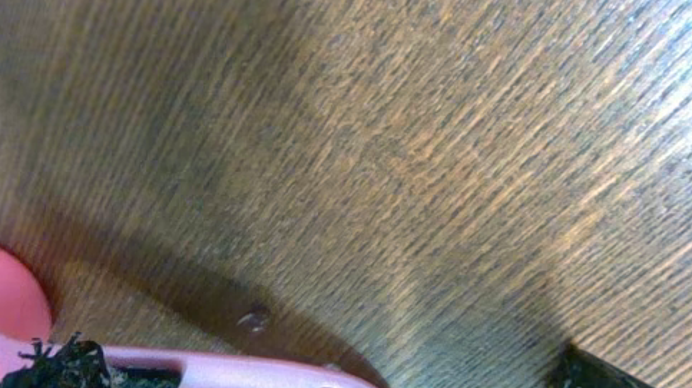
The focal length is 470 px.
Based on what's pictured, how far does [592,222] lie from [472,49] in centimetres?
3.9

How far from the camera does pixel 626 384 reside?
77mm

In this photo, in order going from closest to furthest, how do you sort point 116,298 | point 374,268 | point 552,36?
point 552,36 < point 374,268 < point 116,298

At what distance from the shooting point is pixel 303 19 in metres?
0.089

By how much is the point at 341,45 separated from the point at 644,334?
8.0cm

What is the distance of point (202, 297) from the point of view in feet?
0.388

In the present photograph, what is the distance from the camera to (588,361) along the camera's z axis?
88mm

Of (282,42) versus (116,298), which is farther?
(116,298)

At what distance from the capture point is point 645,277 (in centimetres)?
8.6

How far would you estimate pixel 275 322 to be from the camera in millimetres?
114

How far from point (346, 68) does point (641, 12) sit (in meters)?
0.049

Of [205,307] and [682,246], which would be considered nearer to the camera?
[682,246]

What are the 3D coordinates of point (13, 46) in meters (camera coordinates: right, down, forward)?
(-0.081, -0.036, 0.111)

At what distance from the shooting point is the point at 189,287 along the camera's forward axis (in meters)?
0.119

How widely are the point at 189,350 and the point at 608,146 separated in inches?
4.40

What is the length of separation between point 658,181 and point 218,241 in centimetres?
9.1

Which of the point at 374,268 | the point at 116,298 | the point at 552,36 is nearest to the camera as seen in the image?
the point at 552,36

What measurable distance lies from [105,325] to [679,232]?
0.142m

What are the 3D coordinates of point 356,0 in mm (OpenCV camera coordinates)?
(2, -35, 85)

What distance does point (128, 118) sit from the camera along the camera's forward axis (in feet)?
0.353

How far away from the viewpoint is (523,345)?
9.8 centimetres

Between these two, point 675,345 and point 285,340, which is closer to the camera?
point 675,345

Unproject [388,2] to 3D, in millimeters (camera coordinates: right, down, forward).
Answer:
(8, -34, 84)
